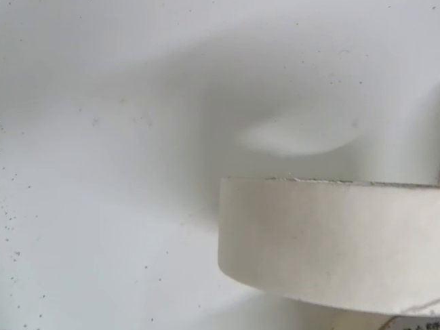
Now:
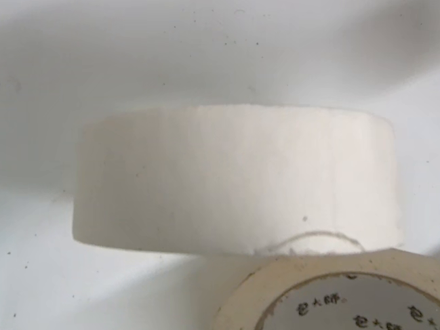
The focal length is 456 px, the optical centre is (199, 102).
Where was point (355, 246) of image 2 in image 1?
out of view
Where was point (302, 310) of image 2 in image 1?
out of view
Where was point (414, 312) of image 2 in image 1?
out of view
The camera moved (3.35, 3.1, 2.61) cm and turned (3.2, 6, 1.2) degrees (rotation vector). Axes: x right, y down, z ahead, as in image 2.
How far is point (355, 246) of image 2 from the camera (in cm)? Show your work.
In image 1: out of view, so can't triangulate
Depth ≈ 11.7 cm
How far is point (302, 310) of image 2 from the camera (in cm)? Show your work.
In image 1: out of view, so can't triangulate
Depth ≈ 19.0 cm
